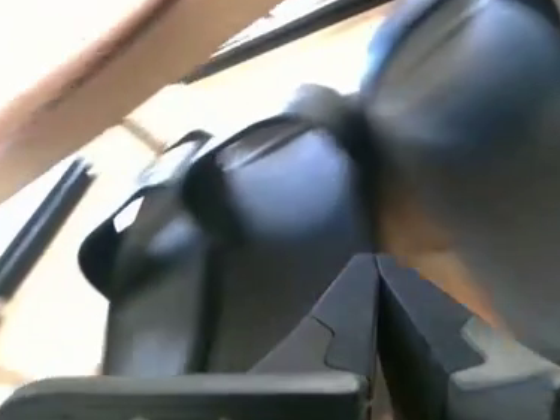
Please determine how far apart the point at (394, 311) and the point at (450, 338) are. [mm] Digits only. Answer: 17
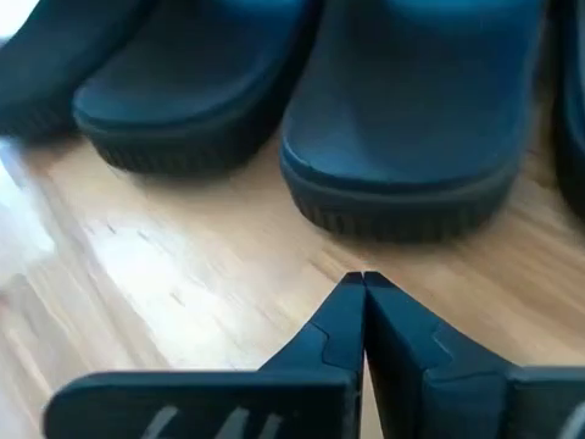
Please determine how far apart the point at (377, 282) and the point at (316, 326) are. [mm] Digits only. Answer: 28
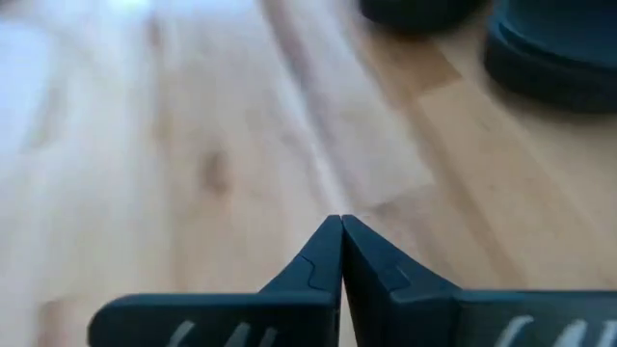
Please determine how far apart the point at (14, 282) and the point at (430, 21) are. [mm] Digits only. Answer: 279
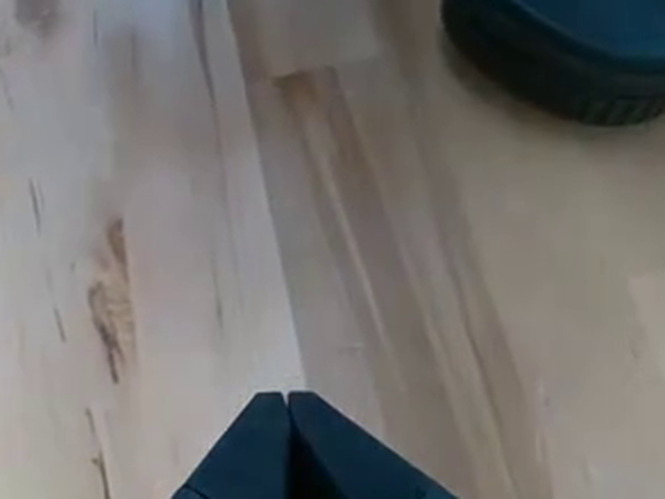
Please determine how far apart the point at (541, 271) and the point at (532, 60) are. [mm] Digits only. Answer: 55
